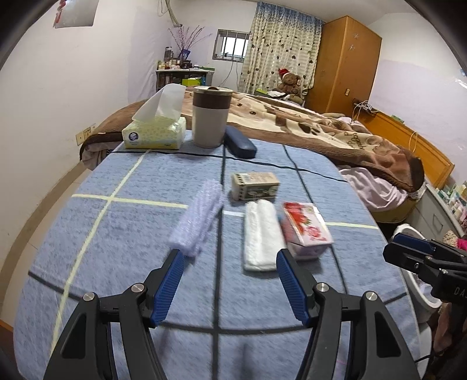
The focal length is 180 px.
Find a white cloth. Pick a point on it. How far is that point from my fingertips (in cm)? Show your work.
Where the fingertips would meet: at (231, 251), depth: about 13.1 cm
White cloth: at (263, 232), depth: about 21.0 cm
Forward = object depth - fingertip depth = 21.0 - 13.1 = 7.9 cm
Right of the fingertips: about 3.8 cm
Down from the fingertips: about -0.2 cm
Distance = sqrt(forward^2 + right^2 + down^2) = sqrt(7.9^2 + 3.8^2 + (-0.2)^2) = 8.8 cm
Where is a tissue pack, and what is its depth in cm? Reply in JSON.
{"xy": [161, 132], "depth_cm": 33.2}
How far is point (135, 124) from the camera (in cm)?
32.3
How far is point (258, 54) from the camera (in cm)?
184.1
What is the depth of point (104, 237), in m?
0.178
